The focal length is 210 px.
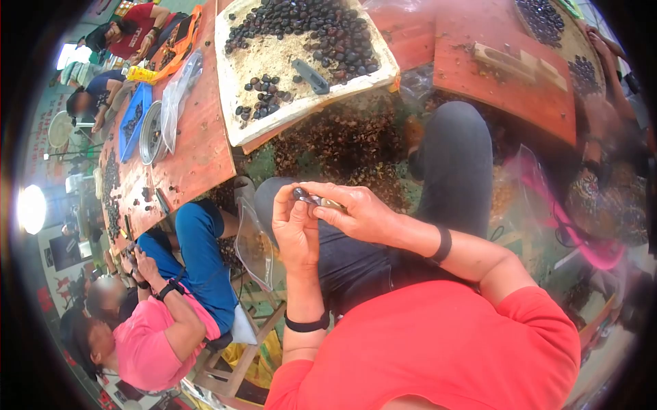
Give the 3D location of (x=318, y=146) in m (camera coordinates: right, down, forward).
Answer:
(-0.100, -0.250, 0.846)

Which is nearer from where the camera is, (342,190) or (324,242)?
(342,190)

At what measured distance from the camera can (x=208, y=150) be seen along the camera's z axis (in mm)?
493

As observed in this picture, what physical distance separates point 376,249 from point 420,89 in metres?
0.597

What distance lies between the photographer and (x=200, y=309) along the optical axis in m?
0.525

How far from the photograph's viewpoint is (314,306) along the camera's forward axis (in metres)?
0.341

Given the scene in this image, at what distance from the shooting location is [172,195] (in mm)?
547

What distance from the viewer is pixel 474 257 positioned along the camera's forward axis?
0.280m

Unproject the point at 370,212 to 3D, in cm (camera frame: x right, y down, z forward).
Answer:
(3.6, 0.7, 27.4)

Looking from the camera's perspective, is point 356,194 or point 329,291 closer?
point 356,194

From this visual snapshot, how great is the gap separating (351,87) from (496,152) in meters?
0.705

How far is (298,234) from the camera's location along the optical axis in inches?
11.89

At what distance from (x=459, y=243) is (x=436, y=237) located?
46 mm

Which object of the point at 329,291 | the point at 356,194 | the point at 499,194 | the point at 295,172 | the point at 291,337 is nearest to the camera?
the point at 356,194

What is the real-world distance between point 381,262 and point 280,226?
23.5 cm

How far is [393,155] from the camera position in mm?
790

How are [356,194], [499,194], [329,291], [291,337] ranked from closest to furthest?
1. [356,194]
2. [291,337]
3. [329,291]
4. [499,194]

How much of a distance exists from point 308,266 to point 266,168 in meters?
0.717

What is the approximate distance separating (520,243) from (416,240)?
2.893 ft

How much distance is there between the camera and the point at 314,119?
818 mm

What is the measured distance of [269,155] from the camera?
0.900m

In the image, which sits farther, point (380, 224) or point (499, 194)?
point (499, 194)

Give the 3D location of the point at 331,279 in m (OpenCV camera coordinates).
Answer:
(-0.023, 0.156, 0.433)
